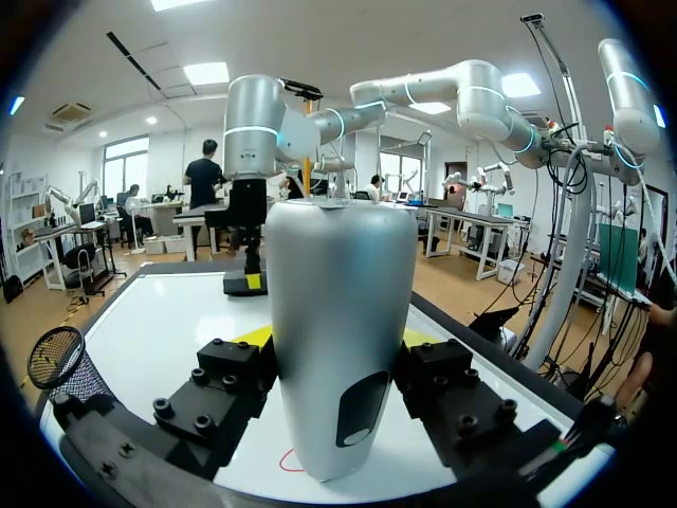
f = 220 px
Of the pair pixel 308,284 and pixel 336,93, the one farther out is pixel 336,93.
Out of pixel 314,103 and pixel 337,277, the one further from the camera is pixel 314,103.
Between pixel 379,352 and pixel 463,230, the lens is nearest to pixel 379,352.
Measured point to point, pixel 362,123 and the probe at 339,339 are 64.4 centimetres apart.
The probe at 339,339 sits 7.1 centimetres from the camera.
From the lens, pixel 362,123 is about 57.7 centimetres away.
